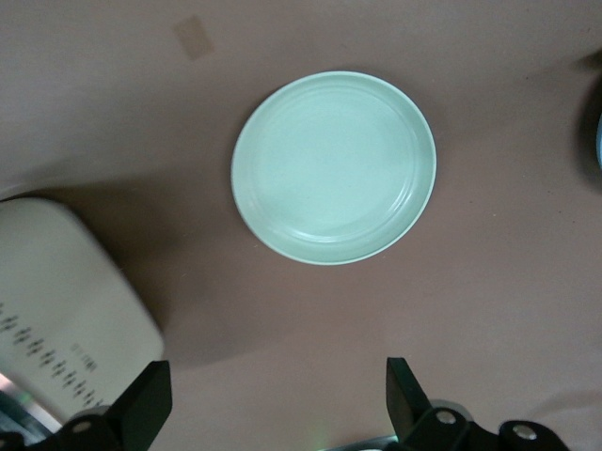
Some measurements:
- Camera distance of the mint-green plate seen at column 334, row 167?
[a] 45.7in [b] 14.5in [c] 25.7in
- [b] 14.5in
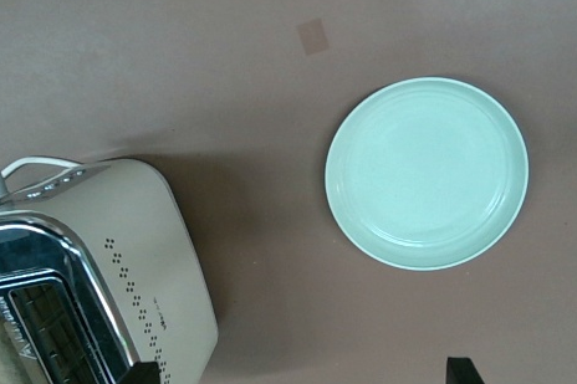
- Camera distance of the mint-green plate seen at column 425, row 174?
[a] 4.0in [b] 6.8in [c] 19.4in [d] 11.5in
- [c] 19.4in
